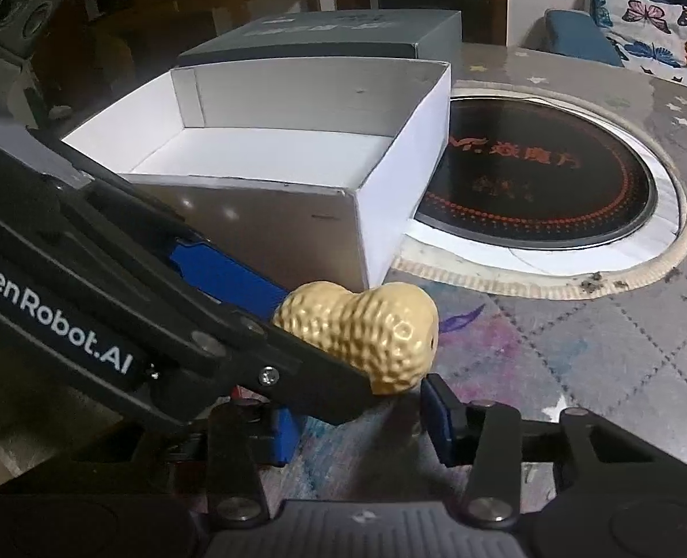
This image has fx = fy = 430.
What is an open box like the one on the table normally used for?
It is normally used for holding or storing things.
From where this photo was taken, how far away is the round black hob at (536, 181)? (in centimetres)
The camera is 27.8 cm from the round black hob at (536, 181).
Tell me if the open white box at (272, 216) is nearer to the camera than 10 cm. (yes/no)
No
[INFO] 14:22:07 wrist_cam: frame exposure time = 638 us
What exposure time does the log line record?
The log line records an exposure time of 638 us.
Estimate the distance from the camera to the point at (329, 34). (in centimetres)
36.9 cm from the camera.
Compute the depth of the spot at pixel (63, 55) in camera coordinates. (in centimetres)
284.7 cm, roughly.
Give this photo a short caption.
Robot gripper beside a peanut-shaped toy
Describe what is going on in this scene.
A black robot arm reaches in from the left, with its gripper at a tan, peanut-shaped object above a cloth-covered table. Behind it are an open box with a white inside, a grey box and a round black panel with red markings. The fingers of another gripper show along the bottom edge.
